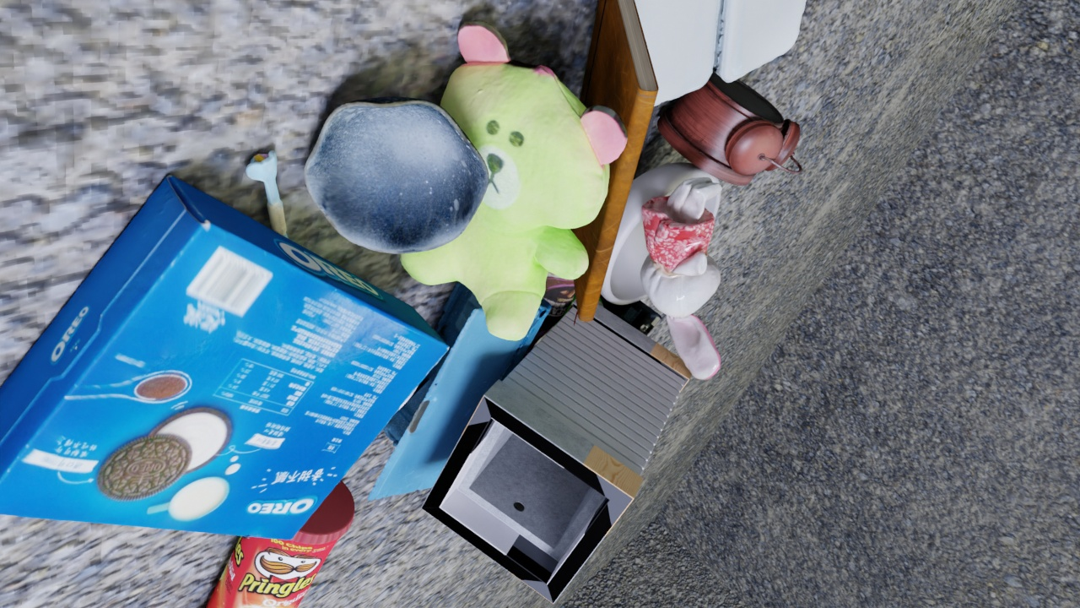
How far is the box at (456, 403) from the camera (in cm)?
71.8
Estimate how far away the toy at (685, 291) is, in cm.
77.6
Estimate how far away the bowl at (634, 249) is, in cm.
85.1
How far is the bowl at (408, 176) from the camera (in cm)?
49.4
